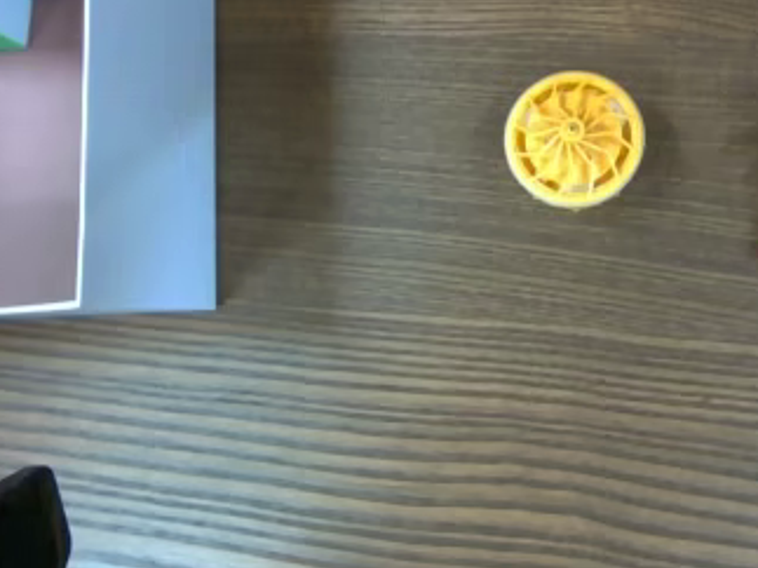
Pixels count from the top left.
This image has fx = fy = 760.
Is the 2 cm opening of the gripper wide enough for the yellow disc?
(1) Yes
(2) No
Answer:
2
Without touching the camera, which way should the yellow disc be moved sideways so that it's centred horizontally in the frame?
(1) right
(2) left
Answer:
2
